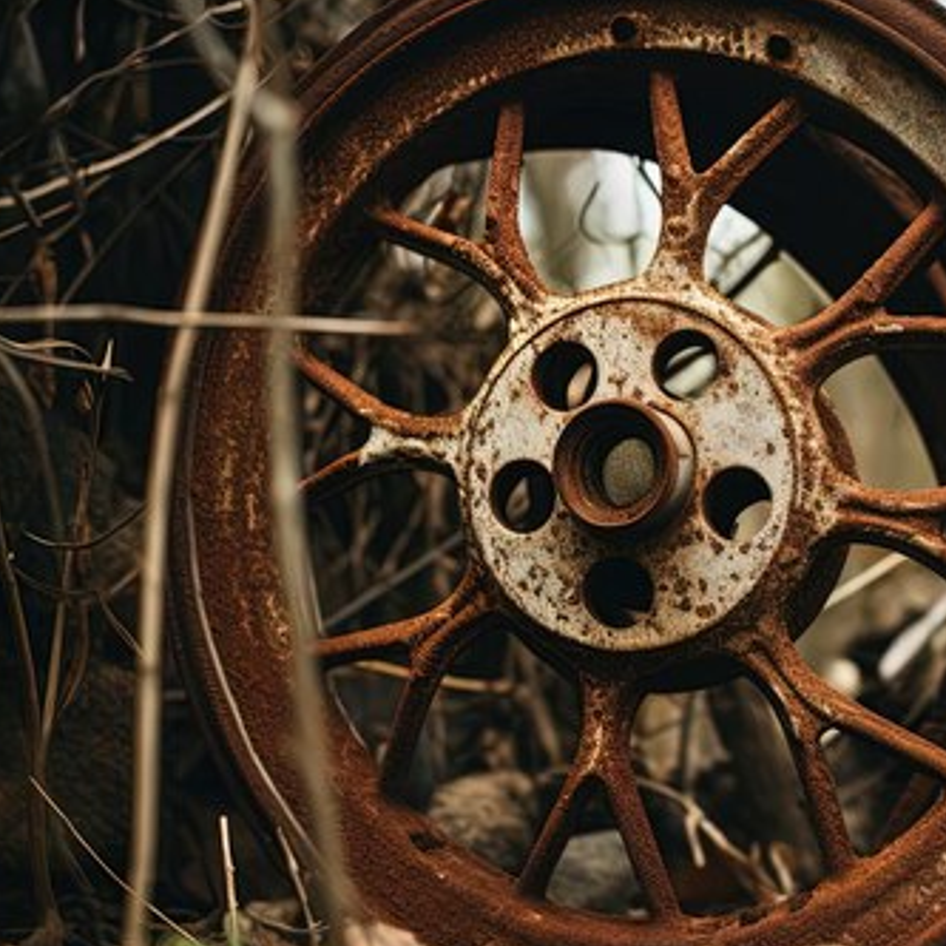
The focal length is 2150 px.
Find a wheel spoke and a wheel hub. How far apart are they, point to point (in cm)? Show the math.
Wheel spoke: pixel (617, 791), depth ≈ 96.2 cm
Wheel hub: pixel (637, 473), depth ≈ 96.1 cm
Offset in the image plane ≈ 14.2 cm
Depth offset = 96.2 - 96.1 = 0.1 cm
Total distance = sqrt(offset in the image plane^2 + depth offset^2) = sqrt(14.2^2 + 0.1^2) = 14.2 cm
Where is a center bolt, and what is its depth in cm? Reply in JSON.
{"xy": [623, 467], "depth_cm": 96.6}
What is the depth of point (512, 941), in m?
0.927
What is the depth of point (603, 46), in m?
0.978
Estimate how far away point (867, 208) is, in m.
1.084
